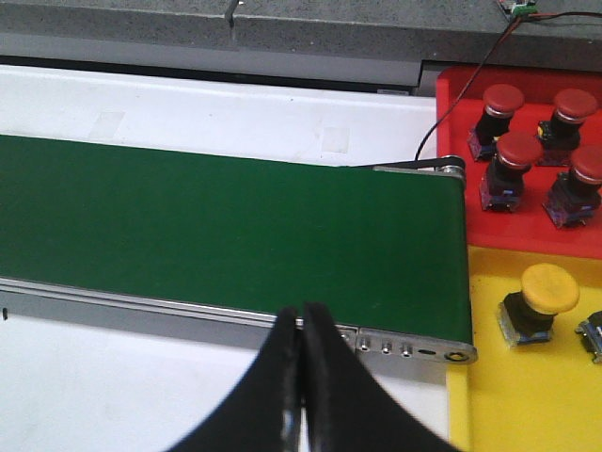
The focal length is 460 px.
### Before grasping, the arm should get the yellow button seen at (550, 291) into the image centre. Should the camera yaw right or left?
right

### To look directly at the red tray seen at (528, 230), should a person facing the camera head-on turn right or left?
left

